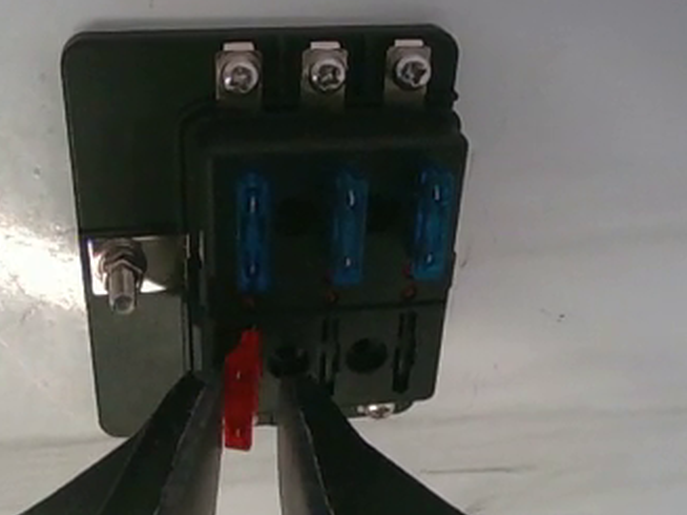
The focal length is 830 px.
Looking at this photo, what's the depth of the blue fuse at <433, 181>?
Approx. 13.6 cm
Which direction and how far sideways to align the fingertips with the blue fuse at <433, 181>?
Right by 3.3 cm
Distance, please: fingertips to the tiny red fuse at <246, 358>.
Approx. 0.6 cm
